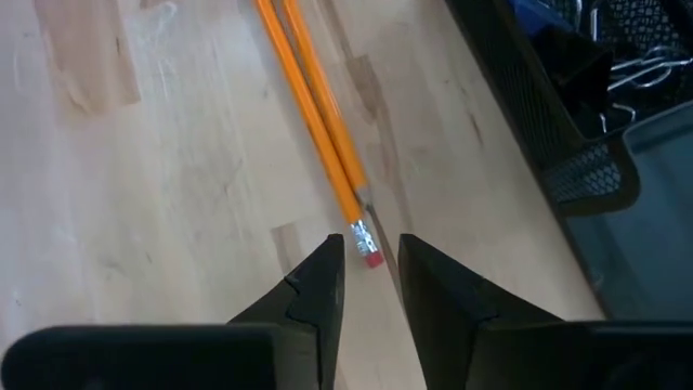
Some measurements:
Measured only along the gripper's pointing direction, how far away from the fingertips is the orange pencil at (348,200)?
Around 1.7 inches.
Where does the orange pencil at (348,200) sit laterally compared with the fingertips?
Left by 0.4 inches.
